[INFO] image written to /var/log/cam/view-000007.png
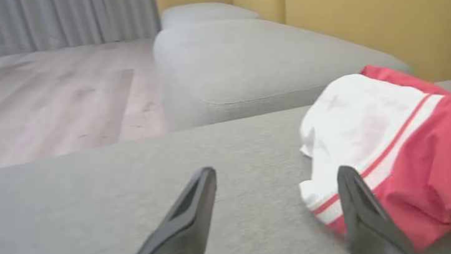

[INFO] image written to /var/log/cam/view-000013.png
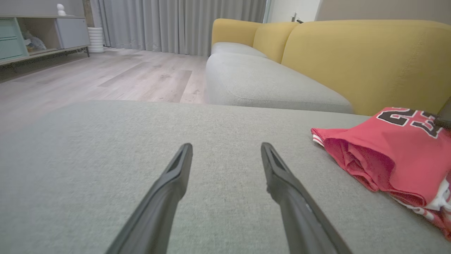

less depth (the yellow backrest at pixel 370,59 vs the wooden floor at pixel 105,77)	The yellow backrest
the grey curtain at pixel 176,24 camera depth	3176 mm
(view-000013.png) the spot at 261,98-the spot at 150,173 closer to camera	The spot at 150,173
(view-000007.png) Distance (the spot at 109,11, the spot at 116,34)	239 mm
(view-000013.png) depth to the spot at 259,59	1246 mm
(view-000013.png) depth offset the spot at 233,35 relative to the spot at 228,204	2400 mm
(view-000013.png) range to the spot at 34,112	995 mm
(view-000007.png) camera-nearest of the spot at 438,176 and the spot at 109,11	The spot at 438,176
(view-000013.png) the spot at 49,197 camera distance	165 mm
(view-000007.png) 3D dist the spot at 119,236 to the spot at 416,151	210 mm
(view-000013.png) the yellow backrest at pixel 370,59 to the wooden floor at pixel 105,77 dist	2067 mm
